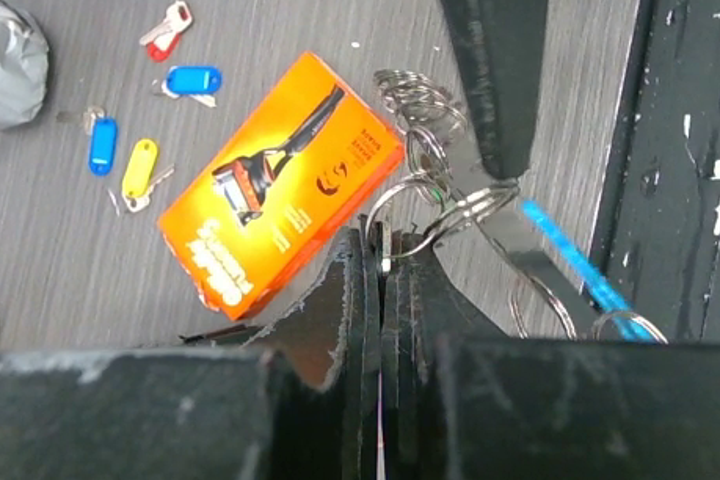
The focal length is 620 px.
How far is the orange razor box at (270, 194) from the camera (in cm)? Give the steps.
True size ≈ 18.0 cm
Opposite edges: (192, 279), (360, 99)
Size in the image = √((360 − 192)² + (279 − 99)²) = 246 px
Distance = focal length × true size / size in the image = 620 × 18.0 / 246 = 45.4 cm
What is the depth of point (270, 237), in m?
0.432
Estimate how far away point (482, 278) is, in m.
0.409
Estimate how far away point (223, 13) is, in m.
0.489
